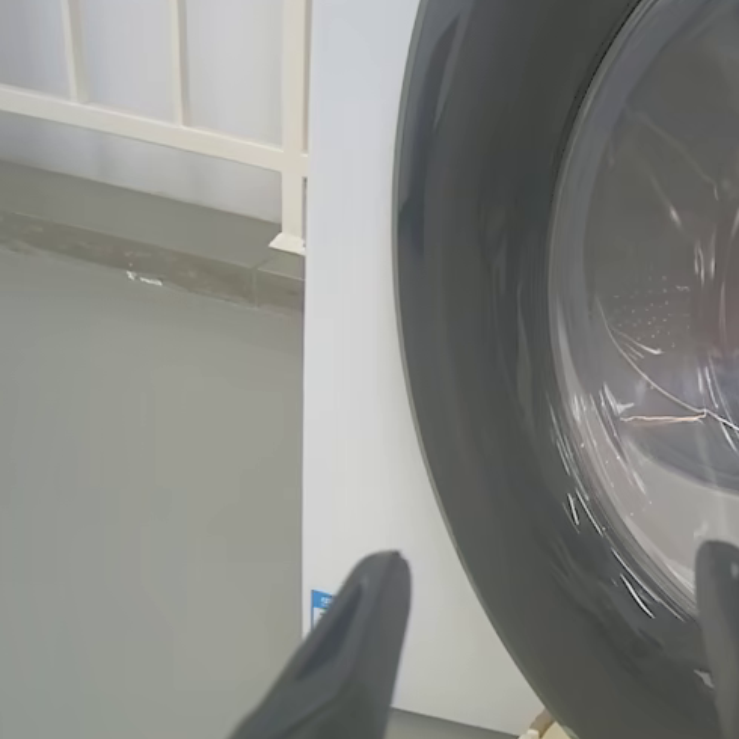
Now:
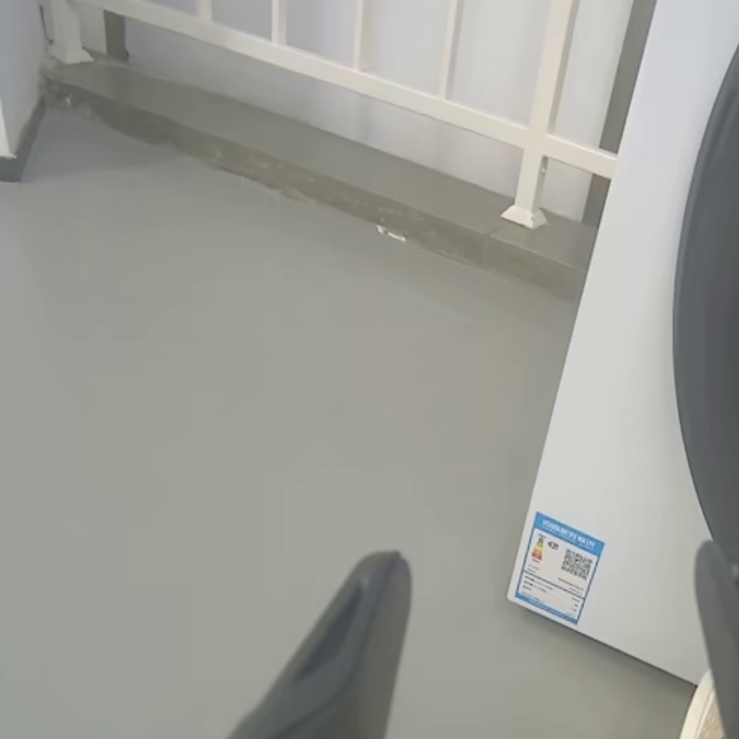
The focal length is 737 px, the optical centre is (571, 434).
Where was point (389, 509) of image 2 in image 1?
[153, 606]
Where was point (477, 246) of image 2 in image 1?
[244, 282]
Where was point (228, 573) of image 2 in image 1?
out of view
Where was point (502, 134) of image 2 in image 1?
[256, 159]
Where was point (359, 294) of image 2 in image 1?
[110, 356]
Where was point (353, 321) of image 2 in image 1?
[104, 389]
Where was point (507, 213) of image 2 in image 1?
[275, 242]
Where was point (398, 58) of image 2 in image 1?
[124, 85]
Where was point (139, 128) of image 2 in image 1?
out of view
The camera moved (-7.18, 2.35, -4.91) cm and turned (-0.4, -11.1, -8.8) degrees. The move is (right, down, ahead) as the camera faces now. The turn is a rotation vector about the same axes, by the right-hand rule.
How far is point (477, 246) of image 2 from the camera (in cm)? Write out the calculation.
Match in image 1: (244, 282)
Lens distortion: small
Corrected for the turn = (244, 282) rotated by (0.4, 11.1, 8.8) degrees = (428, 251)
Parallax in x = 428 - 477 = -49 px
Pixels from centre = 428 - 571 = -143 px
Depth = (focal length × move right - pixels from centre × move ahead) / parallax = (737 × (-7.18) - (-143) × (-4.91)) / (-49) = (-5291.66 - 702.13) / (-49) = -5993.79 / (-49) = 122.3 cm
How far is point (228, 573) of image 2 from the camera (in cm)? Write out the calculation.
Match in image 1: out of view, so can't triangulate
Depth by eye ≈ 64.8 cm
